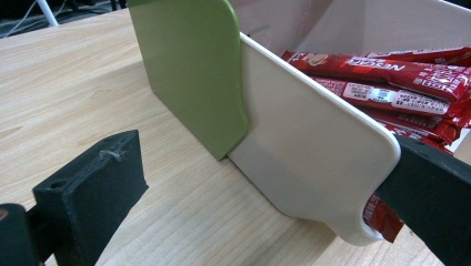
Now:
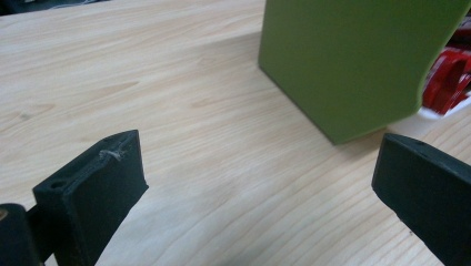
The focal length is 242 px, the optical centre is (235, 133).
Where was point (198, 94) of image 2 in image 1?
[87, 130]
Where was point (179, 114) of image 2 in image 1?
[64, 155]
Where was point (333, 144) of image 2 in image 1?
[218, 160]
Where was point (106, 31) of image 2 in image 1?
out of view
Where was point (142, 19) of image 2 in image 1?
[35, 56]
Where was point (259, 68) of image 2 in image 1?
[153, 93]
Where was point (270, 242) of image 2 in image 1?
out of view
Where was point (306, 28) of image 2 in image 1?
[165, 56]
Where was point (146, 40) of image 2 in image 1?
[36, 79]
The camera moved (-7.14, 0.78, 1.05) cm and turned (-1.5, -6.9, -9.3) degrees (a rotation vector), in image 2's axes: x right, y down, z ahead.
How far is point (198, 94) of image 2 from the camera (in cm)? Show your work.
In image 1: (87, 130)
Lens distortion: small
Corrected for the turn = (87, 130) rotated by (1.5, 6.9, 9.3) degrees = (127, 104)
Disparity in x = 127 − 198 = -71 px
Pixels from centre = 127 − 235 = -108 px
Depth = (focal length × move right − pixels from centre × move ahead) / disparity = (242 × (-7.14) − (-108) × 1.05) / (-71) = (-1727.88 − (-113.4)) / (-71) = -1614.48 / (-71) = 22.7 cm
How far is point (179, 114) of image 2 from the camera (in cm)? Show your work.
In image 1: (64, 155)
Lens distortion: small
Corrected for the turn = (64, 155) rotated by (1.5, 6.9, 9.3) degrees = (104, 124)
Disparity in x = 104 − 179 = -75 px
Pixels from centre = 104 − 235 = -131 px
Depth = (focal length × move right − pixels from centre × move ahead) / disparity = (242 × (-7.14) − (-131) × 1.05) / (-75) = (-1727.88 − (-137.55)) / (-75) = -1590.33 / (-75) = 21.2 cm
